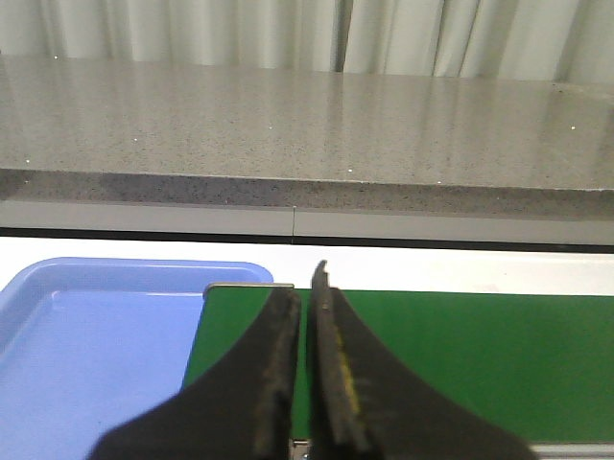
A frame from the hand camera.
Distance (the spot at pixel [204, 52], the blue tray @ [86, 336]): 0.804 m
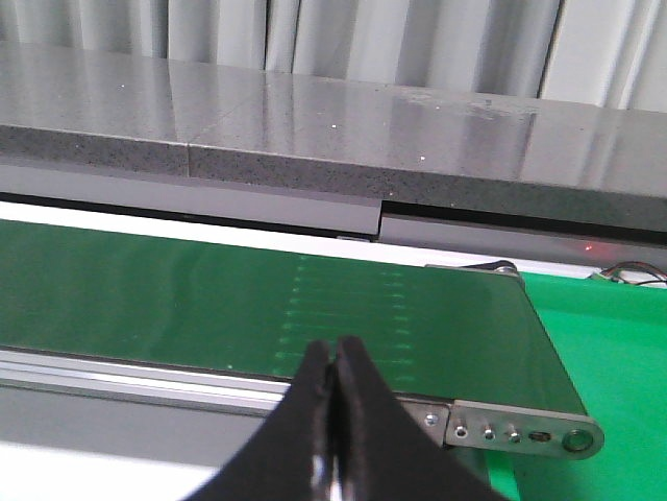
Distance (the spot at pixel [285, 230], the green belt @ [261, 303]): 0.270 m
